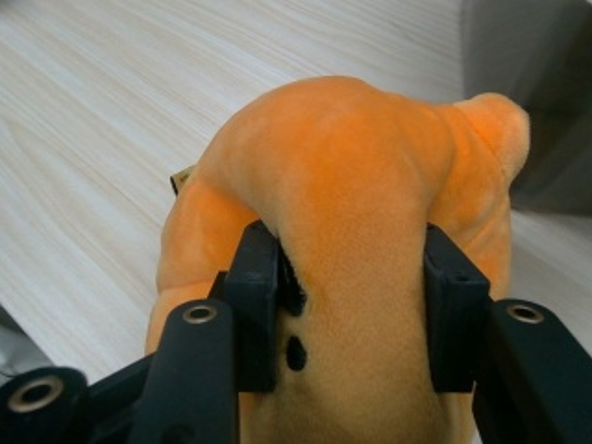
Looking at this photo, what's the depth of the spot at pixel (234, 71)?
It's about 274 millimeters away.
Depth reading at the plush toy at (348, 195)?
I'd estimate 76 millimeters.
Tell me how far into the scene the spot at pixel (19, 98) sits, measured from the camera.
Estimated at 269 millimeters.
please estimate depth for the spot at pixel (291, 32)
It's roughly 290 millimeters from the lens.
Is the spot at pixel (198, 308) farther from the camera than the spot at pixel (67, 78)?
no
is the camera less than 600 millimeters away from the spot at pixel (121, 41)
yes
